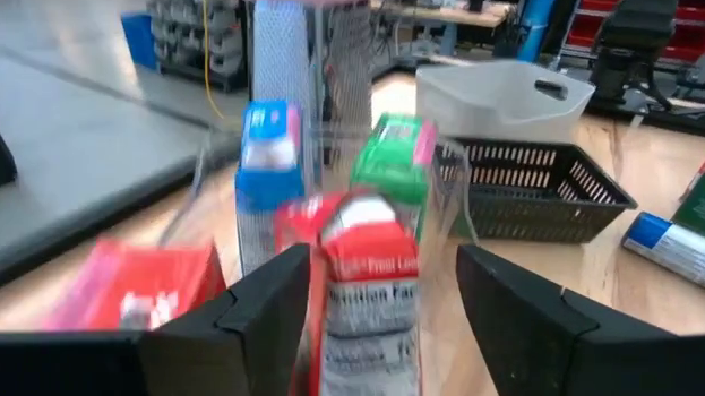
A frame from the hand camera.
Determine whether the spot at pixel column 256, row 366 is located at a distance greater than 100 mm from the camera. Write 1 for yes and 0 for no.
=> 0
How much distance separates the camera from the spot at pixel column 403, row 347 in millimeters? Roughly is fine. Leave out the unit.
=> 130
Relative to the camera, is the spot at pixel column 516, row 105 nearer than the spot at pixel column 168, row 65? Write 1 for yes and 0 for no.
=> 1
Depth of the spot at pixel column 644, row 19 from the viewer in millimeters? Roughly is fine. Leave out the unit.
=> 509
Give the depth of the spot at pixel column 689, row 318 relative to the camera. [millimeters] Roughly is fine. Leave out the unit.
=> 267
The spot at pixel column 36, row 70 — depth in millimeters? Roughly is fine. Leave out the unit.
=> 3119
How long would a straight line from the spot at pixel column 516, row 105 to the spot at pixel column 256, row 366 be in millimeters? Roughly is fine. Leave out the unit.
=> 564
